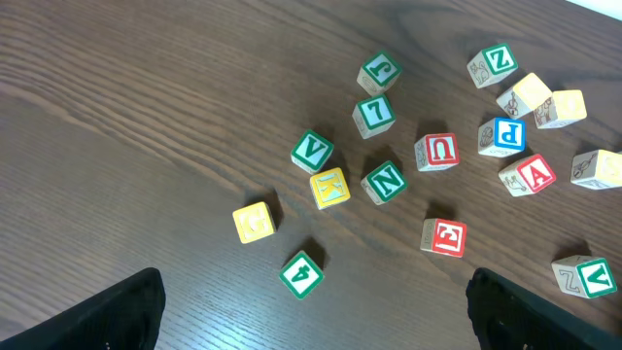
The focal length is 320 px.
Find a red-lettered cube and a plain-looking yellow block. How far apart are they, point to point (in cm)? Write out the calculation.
Red-lettered cube: at (443, 237), depth: about 28.3 cm
Plain-looking yellow block: at (251, 217), depth: about 28.2 cm
Offset in the image plane: about 17.4 cm
Depth offset = 28.3 - 28.2 = 0.1 cm
Total distance = sqrt(offset in the image plane^2 + depth offset^2) = sqrt(17.4^2 + 0.1^2) = 17.4 cm
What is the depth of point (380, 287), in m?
0.303
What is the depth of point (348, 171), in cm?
32.2
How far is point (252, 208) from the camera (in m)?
0.283
